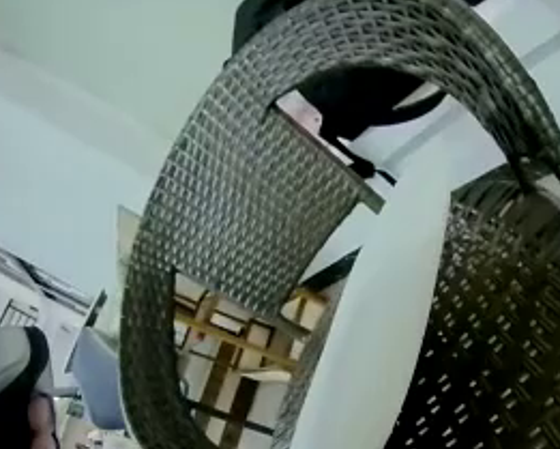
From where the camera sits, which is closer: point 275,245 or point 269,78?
point 269,78

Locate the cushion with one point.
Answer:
(378, 349)

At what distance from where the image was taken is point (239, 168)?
47.3 centimetres

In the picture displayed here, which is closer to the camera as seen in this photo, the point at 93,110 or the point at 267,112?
the point at 267,112

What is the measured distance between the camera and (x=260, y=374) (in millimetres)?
1511

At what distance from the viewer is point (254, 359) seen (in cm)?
155.9

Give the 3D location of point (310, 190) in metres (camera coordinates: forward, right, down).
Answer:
(0.450, 0.040, -0.047)

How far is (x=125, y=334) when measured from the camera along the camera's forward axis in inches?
17.55

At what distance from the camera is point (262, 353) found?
149.5 centimetres

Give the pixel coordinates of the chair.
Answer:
[520, 327]

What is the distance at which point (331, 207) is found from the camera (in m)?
0.449

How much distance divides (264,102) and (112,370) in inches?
38.35

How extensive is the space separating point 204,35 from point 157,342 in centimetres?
90.5

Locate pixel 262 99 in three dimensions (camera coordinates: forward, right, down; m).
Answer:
(0.428, -0.024, -0.160)

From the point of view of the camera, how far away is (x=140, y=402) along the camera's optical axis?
386mm

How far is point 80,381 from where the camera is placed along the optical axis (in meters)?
1.061

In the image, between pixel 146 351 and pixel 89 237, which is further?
pixel 89 237

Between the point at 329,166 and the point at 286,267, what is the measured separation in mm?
156

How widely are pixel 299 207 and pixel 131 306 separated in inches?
11.20
